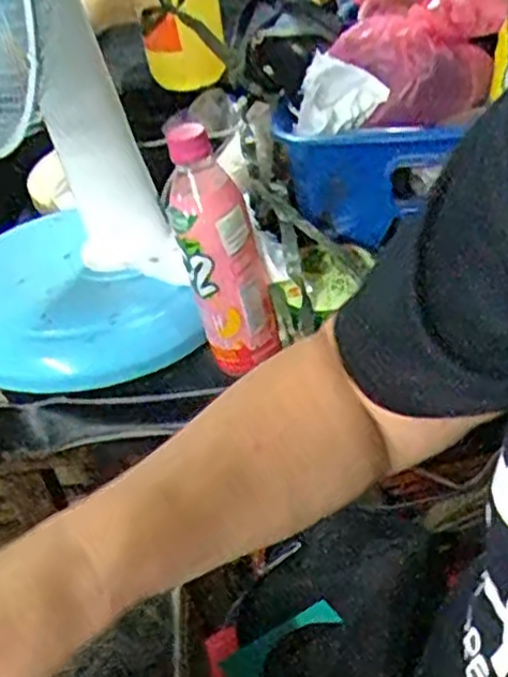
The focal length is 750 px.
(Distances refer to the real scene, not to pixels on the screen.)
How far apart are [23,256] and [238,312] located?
0.275 m

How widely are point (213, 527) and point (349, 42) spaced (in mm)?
496

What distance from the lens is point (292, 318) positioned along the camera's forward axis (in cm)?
64.1

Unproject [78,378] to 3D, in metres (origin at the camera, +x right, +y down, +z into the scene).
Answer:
(-0.156, 0.038, 0.682)

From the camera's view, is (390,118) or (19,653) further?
(390,118)

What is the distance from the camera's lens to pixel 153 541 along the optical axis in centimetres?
28.0

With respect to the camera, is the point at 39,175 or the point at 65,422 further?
the point at 39,175

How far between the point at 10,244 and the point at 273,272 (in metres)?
0.319

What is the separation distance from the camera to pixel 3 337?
683 mm

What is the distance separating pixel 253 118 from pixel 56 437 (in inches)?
14.13

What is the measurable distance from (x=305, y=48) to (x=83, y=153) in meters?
0.273

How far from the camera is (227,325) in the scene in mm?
639

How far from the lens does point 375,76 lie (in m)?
0.683

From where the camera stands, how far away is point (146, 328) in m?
0.687

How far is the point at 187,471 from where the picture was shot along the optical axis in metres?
0.310

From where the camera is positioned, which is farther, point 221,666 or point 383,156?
point 383,156

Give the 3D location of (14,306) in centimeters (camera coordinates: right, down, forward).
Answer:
(-21.4, -2.5, 69.9)

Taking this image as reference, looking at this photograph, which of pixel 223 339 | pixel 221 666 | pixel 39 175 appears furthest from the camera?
pixel 39 175

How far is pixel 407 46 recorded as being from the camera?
2.123 ft

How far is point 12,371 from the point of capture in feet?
2.231

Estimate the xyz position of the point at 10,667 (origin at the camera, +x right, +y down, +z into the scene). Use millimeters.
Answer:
(-78, 105, 231)

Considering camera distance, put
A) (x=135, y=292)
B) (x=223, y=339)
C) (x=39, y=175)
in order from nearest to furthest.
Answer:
(x=223, y=339), (x=135, y=292), (x=39, y=175)

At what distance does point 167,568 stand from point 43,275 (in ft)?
1.674
